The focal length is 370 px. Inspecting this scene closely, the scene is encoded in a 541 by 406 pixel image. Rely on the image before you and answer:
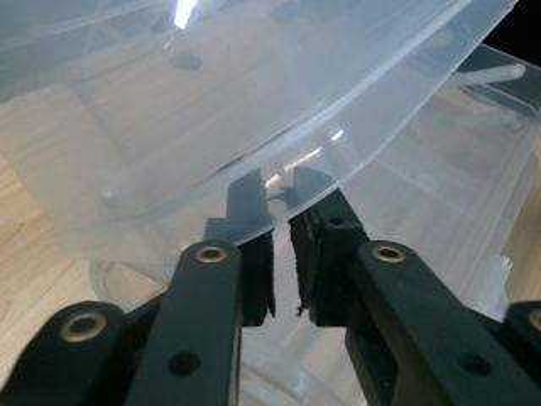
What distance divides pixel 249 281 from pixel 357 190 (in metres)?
0.320

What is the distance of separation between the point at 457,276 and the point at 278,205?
31.1cm

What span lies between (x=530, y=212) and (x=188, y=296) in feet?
1.504

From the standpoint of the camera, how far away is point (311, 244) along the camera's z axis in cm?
8.9

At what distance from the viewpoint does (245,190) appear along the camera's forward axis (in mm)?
98

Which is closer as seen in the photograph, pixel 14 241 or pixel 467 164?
pixel 14 241

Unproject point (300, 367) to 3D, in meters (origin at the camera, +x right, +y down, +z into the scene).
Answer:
(0.022, 0.124, 0.277)

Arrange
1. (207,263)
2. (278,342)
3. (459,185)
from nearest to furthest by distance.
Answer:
(207,263) < (278,342) < (459,185)

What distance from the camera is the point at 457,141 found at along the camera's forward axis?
0.458 meters

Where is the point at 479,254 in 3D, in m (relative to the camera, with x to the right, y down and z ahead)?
(0.201, 0.050, 0.364)

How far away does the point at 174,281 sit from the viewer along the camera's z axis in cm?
6.9

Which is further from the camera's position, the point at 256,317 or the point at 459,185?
the point at 459,185

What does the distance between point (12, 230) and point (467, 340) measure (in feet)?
1.214

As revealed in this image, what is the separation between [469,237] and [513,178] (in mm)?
116

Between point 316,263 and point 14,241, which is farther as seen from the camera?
point 14,241

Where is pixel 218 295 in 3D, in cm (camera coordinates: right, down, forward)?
(-0.9, 1.7, 6.6)

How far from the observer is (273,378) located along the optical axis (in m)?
0.272

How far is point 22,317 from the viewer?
0.273 meters

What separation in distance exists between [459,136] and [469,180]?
0.230 ft

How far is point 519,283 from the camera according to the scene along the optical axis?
1.161ft

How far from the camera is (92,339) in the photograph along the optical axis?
0.055m

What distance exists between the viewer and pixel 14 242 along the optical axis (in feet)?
1.018

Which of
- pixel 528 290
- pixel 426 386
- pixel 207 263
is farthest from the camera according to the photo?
pixel 528 290
